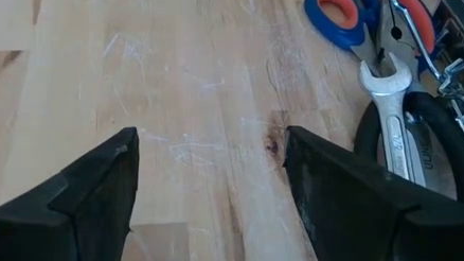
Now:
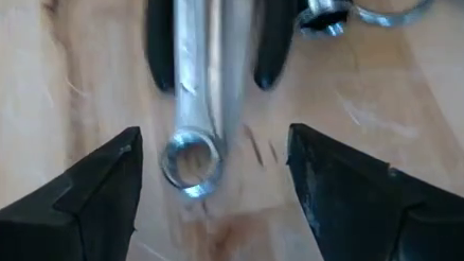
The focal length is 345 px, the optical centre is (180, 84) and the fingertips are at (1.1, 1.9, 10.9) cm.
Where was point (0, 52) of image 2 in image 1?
[238, 181]
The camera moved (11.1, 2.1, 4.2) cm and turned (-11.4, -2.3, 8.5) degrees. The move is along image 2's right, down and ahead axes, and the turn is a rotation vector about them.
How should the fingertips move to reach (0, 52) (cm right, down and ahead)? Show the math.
Match in image 1: (238, 181)
Lens distortion: small
Corrected for the turn = (238, 181) rotated by (11.4, 2.3, -8.5) degrees = (259, 100)
Shift in x = 259 − 0 = 259 px
Pixels from centre = 259 − 180 = 79 px
Depth = (focal length × move right − pixels from centre × move ahead) ÷ shift = (345 × 11.1 − 79 × 4.2) ÷ 259 = (3829.5 − 331.8) ÷ 259 = 3497.7 ÷ 259 = 13.5 cm
Right of the camera = (x − centre x) × depth ÷ focal length = (0 − 180) × 13.5 ÷ 345 = -7.0 cm
Down from the camera = (y − centre y) × depth ÷ focal length = (52 − 84) × 13.5 ÷ 345 = -1.3 cm
Offset = (right, down, depth) − fingertips = (-7.0, -1.3, 13.5) − (1.1, 1.9, 10.9) = (-8.1, -3.2, 2.6) cm
Between the fingers? no
